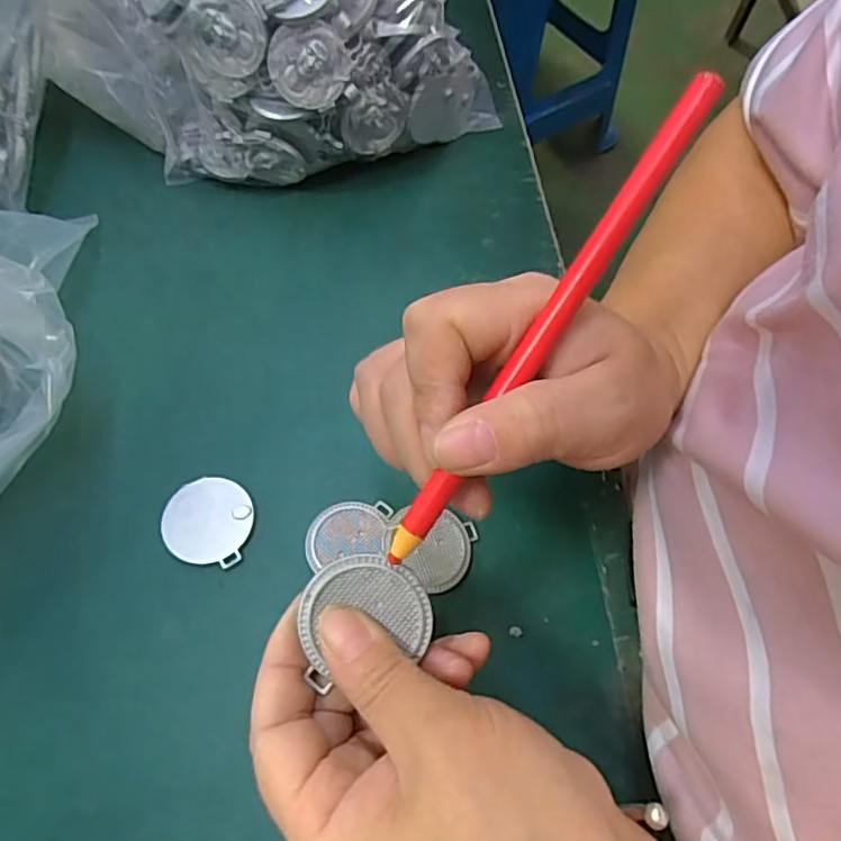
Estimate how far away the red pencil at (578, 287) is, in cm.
18.6
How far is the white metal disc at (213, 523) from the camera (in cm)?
29.9
